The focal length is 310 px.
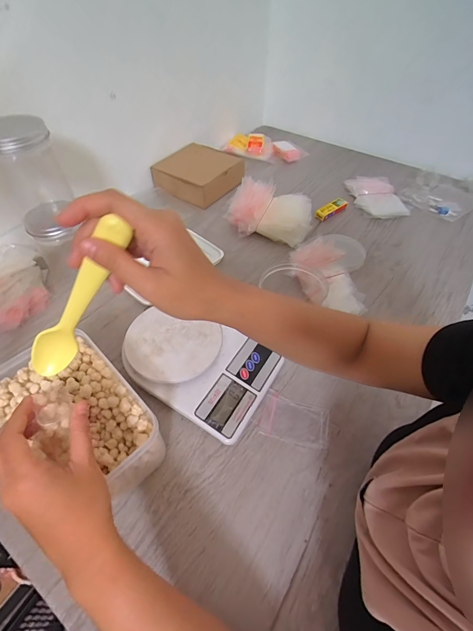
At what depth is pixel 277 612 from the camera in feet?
0.978

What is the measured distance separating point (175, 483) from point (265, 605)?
14.3 centimetres

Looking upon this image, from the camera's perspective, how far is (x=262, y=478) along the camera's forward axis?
37.2 cm

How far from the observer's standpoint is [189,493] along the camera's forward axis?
0.358m

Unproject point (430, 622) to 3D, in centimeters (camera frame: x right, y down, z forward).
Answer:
(11.6, 18.3, 18.9)

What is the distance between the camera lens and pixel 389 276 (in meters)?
0.618

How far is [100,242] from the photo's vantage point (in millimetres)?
203

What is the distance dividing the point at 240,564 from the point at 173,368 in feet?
0.746

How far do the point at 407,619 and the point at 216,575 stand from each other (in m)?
0.186

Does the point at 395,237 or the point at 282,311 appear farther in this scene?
the point at 395,237

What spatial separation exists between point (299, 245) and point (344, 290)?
0.117 metres

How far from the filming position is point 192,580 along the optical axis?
31.0 centimetres

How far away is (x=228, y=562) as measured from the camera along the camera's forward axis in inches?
12.64

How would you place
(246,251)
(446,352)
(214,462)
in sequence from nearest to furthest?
(446,352) < (214,462) < (246,251)

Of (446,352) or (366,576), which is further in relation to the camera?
(446,352)

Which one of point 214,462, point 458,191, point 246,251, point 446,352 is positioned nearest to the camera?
point 446,352

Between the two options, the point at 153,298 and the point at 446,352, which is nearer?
the point at 153,298

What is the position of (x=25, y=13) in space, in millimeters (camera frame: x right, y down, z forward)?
(-639, -916, 942)

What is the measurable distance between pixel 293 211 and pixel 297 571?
0.585 m

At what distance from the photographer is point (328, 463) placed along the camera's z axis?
0.383 metres

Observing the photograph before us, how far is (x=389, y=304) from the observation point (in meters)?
0.569

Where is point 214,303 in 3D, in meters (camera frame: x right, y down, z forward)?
(-0.016, -0.009, 0.227)

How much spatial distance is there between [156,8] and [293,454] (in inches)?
47.44
